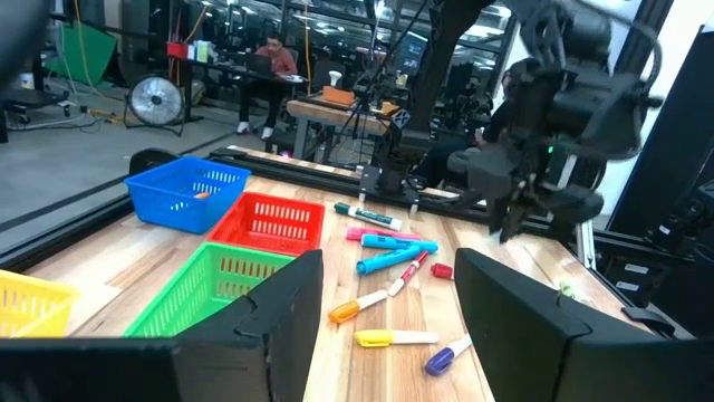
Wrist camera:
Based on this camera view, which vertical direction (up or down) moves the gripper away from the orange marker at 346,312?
up
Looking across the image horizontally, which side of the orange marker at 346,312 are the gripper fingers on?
right
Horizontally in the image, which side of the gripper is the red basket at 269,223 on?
left
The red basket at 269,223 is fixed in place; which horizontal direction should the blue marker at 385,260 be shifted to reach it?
left
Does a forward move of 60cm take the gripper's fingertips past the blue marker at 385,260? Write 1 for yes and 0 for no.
1
